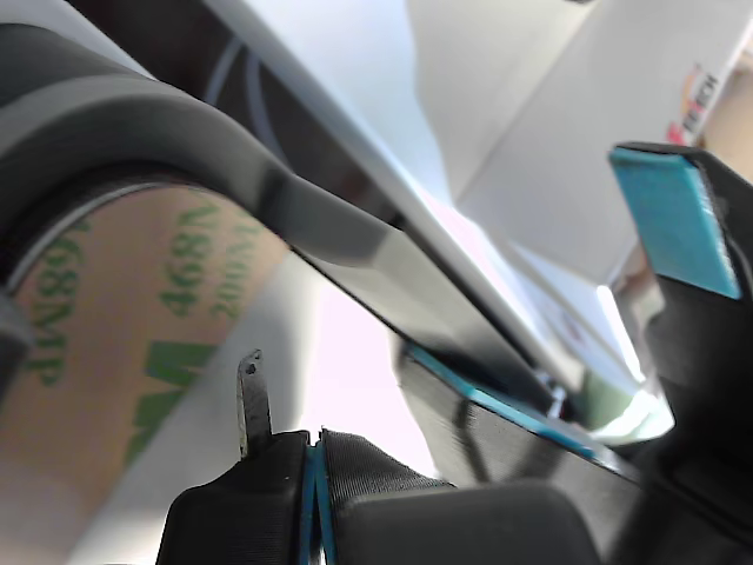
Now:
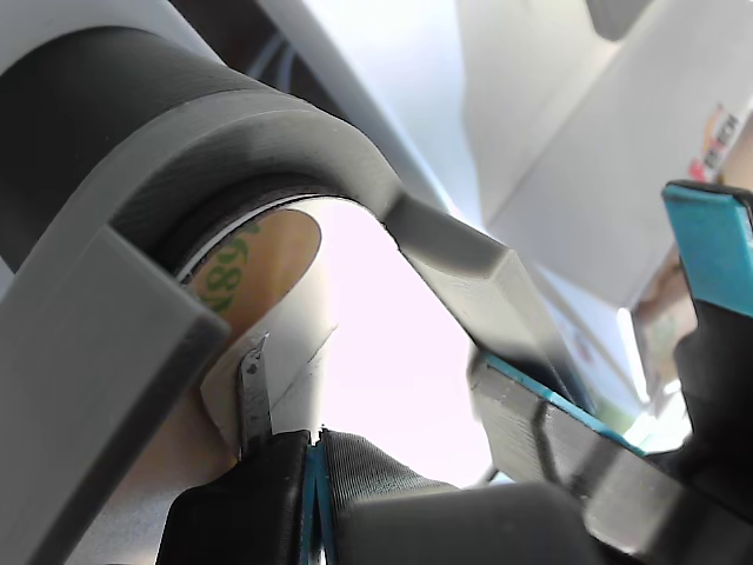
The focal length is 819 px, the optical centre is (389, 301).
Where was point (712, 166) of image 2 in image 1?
[691, 129]
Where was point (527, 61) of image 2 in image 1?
[487, 29]
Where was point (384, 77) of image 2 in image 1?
[325, 54]
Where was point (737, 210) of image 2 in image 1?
[688, 171]
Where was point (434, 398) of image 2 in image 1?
[355, 397]
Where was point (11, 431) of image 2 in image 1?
out of view
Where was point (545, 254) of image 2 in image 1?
[517, 231]
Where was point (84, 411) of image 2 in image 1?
out of view
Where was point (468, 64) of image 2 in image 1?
[420, 35]
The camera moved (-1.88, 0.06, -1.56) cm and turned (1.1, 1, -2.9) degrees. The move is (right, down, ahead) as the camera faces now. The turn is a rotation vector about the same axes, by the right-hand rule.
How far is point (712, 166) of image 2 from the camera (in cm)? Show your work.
Match in image 1: (691, 129)
Lens distortion: too large to triangulate
Depth ≈ 32.4 cm
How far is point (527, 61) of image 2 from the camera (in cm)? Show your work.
Match in image 1: (487, 29)
Lens distortion: too large to triangulate
Depth ≈ 31.6 cm
